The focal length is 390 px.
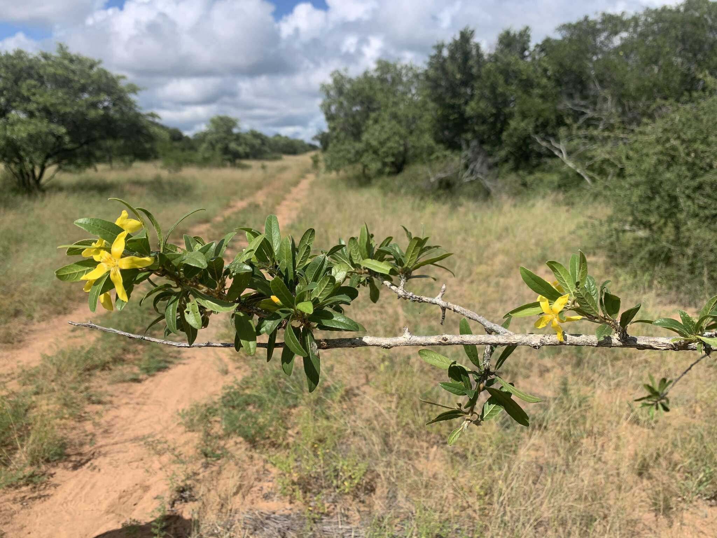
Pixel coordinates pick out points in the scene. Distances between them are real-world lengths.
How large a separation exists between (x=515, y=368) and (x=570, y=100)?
999 cm

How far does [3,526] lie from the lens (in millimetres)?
2102

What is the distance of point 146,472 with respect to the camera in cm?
250

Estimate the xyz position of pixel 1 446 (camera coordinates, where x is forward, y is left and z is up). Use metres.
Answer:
(2.54, 2.33, -1.16)

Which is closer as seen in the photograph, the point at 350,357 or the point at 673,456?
the point at 673,456

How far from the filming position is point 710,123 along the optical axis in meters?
4.51

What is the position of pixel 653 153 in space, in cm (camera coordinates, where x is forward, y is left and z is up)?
(490, -372, 145)

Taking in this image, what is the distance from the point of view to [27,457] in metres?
2.48

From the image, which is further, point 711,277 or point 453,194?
point 453,194

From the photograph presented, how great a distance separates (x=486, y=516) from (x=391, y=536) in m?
0.52

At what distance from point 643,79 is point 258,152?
1588 inches

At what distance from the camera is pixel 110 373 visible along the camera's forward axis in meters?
3.50

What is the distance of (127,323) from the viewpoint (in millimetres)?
4219

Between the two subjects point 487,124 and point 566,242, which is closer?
point 566,242

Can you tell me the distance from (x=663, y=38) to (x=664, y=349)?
1253 cm

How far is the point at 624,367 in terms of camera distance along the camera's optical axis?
10.4 ft

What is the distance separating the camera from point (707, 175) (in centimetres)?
434

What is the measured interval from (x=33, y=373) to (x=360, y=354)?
110 inches

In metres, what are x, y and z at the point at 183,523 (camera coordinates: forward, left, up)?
(2.14, 0.96, -1.40)

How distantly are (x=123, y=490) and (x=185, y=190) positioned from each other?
1215cm

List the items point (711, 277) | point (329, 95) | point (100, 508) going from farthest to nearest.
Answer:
point (329, 95), point (711, 277), point (100, 508)

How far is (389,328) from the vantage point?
397cm

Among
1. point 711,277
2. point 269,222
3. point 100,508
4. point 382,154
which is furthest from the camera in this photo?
point 382,154
